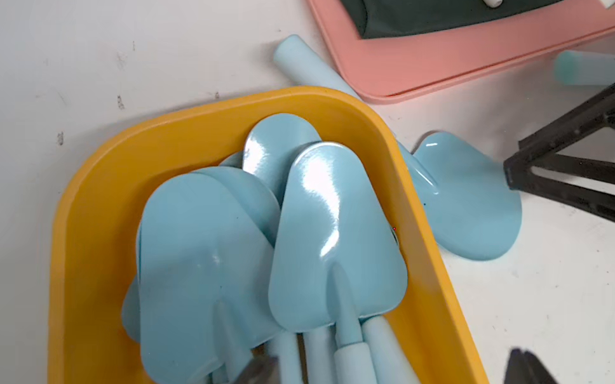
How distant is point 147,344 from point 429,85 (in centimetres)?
23.4

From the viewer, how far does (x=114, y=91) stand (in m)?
0.328

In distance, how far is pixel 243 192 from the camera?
9.53 inches

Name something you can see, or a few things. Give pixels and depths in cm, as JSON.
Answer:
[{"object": "yellow box", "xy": [74, 283], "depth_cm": 21.8}]

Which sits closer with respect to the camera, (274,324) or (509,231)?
(274,324)

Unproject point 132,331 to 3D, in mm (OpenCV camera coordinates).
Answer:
(-83, 62, 248)

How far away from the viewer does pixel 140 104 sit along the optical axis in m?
0.323

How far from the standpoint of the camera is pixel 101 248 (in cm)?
24.4

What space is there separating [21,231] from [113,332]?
97mm

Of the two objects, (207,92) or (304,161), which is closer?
(304,161)

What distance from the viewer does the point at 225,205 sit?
0.780 feet

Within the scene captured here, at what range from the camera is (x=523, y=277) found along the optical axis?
10.29 inches

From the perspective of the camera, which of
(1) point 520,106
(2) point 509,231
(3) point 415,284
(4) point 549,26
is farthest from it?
(4) point 549,26

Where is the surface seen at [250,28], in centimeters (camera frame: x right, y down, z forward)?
(-4.4, -12.3, 34.5)

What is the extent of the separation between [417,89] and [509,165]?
0.363ft

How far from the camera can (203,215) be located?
236 millimetres

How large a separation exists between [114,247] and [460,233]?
0.195 m

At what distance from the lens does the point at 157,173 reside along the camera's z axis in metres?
0.261
